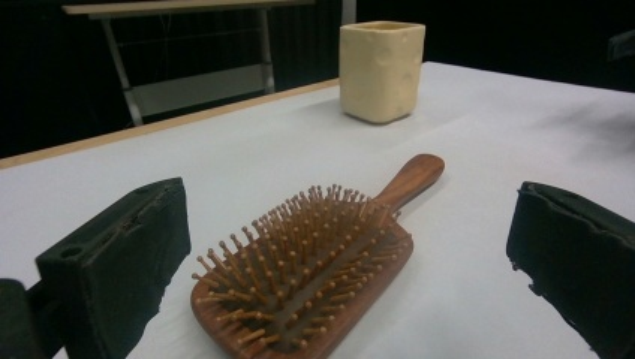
From the image, the width of the cup is estimated at 0.100 m.
Along the camera's viewing axis, the cup is 0.369 m out.
